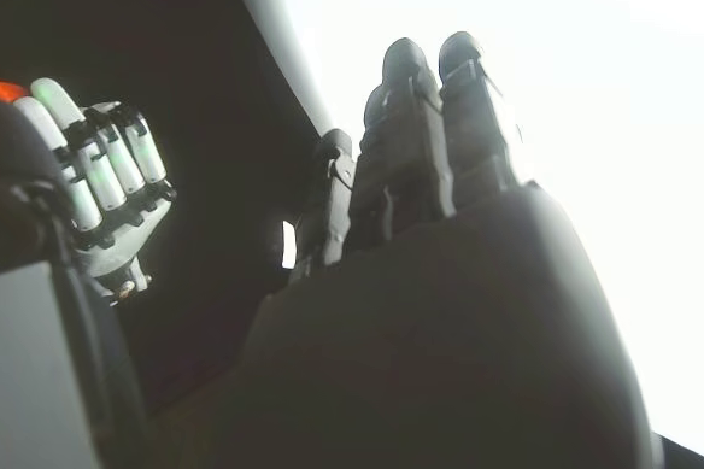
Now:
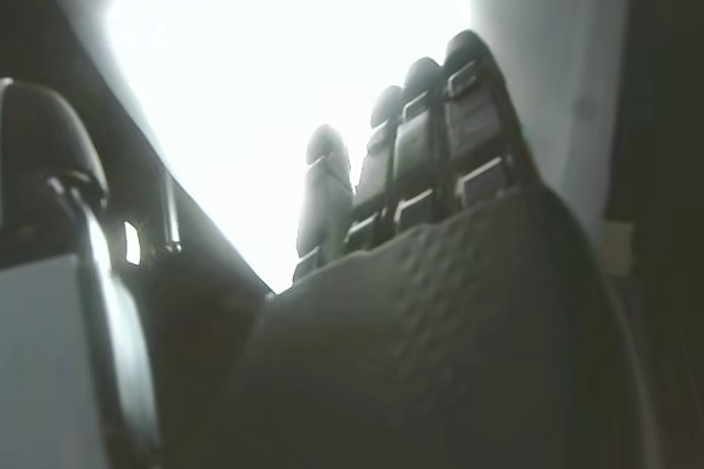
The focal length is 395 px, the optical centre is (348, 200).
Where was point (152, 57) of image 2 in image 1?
[324, 26]
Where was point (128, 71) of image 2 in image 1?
[297, 43]
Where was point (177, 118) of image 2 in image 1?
[348, 103]
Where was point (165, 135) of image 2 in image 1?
[333, 120]
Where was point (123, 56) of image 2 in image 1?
[292, 24]
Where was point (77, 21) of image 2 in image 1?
out of view
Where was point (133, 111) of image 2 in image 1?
[300, 89]
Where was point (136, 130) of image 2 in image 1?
[303, 111]
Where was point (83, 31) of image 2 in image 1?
out of view
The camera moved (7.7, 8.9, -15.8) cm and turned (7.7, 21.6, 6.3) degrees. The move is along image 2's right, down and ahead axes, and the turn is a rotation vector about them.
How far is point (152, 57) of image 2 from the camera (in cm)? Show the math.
Same point in image 1: (324, 26)
Lens distortion: small
Corrected for the turn = (324, 26) rotated by (-7.7, -21.6, -6.3) degrees = (151, 84)
Disparity in y = 84 - 57 = 27 px
Pixels from centre = 84 - 200 = -116 px
Depth = (focal length * move down - pixels from centre * move ahead) / disparity = (395 * 8.9 - (-116) * (-15.8)) / 27 = (3515.5 - 1832.8) / 27 = 1682.7 / 27 = 62.3 cm
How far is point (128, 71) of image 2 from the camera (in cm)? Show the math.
Same point in image 1: (297, 43)
Lens distortion: small
Corrected for the turn = (297, 43) rotated by (-7.7, -21.6, -6.3) degrees = (119, 101)
Disparity in y = 101 - 71 = 30 px
Pixels from centre = 101 - 200 = -99 px
Depth = (focal length * move down - pixels from centre * move ahead) / disparity = (395 * 8.9 - (-99) * (-15.8)) / 30 = (3515.5 - 1564.2) / 30 = 1951.3 / 30 = 65.0 cm
